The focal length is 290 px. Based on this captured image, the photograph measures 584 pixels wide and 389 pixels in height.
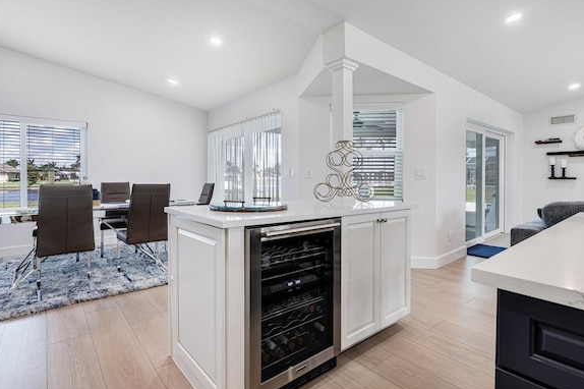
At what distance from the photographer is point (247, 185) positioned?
518 cm

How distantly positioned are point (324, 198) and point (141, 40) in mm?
3138

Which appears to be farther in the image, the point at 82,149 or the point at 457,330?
the point at 82,149

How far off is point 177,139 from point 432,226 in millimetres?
4932

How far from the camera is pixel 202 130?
20.9 ft

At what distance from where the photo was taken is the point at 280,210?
1.62 meters

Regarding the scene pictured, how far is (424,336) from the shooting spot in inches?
79.8

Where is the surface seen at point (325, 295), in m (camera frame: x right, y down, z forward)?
(0.19, 0.56, 1.64)

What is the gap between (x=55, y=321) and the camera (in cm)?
235

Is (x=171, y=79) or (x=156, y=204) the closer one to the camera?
(x=156, y=204)

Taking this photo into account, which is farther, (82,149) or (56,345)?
(82,149)

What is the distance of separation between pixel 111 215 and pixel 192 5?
8.85 feet

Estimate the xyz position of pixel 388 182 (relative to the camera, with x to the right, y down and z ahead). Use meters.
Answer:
(1.27, -0.16, 3.81)

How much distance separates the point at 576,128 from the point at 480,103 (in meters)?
2.40

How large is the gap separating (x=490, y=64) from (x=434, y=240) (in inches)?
88.3

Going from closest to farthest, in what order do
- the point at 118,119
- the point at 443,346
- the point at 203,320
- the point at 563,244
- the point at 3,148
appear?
1. the point at 563,244
2. the point at 203,320
3. the point at 443,346
4. the point at 3,148
5. the point at 118,119

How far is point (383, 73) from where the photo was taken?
9.71 feet

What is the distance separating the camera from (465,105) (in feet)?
13.1

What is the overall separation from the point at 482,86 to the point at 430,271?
2774 mm

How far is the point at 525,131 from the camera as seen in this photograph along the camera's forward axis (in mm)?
5690

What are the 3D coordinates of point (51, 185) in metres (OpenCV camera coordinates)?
(-2.26, -0.09, 2.88)

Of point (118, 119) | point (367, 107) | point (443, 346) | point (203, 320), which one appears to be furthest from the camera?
point (118, 119)

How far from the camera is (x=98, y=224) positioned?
5.10 metres
